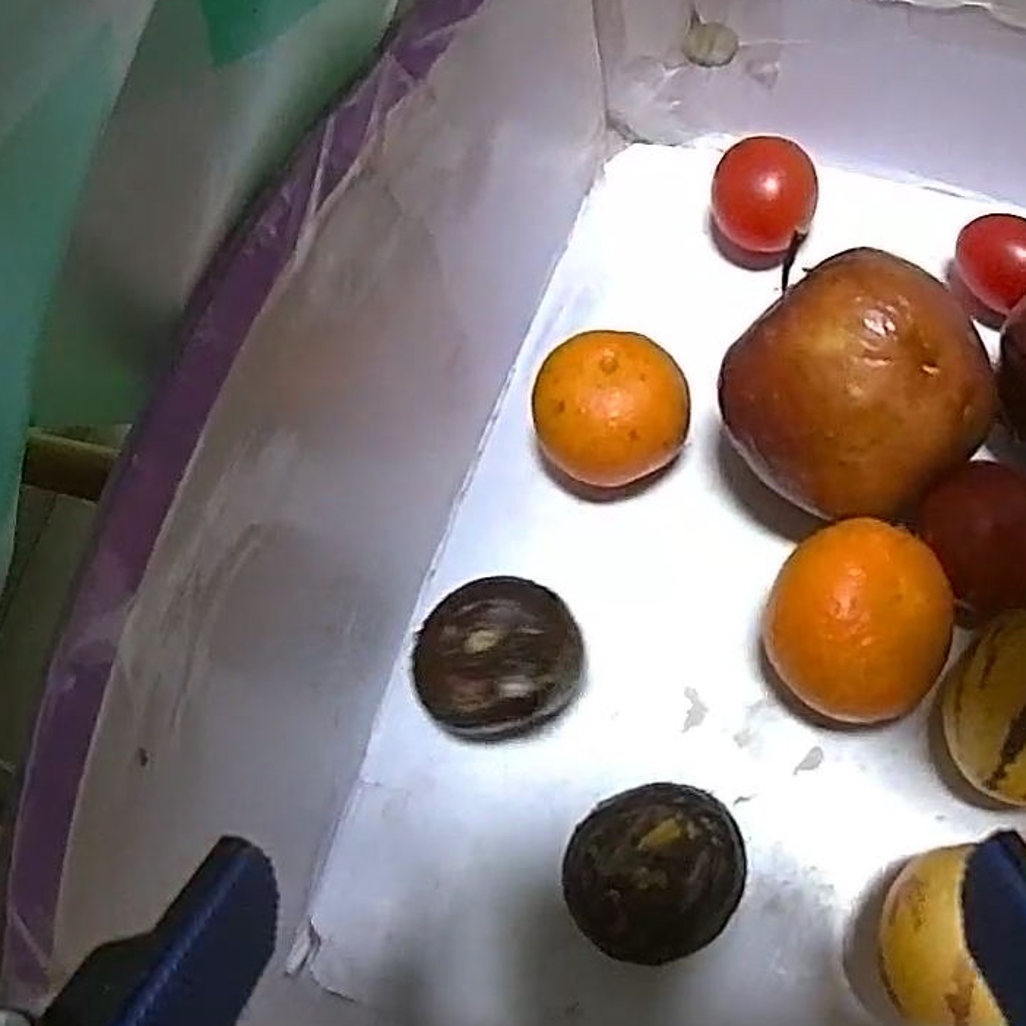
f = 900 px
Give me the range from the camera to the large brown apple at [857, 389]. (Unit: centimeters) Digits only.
18.4
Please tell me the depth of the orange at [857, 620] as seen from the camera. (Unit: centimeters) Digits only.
18.7
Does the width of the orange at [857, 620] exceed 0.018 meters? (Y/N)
Y
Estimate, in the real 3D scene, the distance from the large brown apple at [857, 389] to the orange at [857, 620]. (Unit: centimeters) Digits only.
4.9
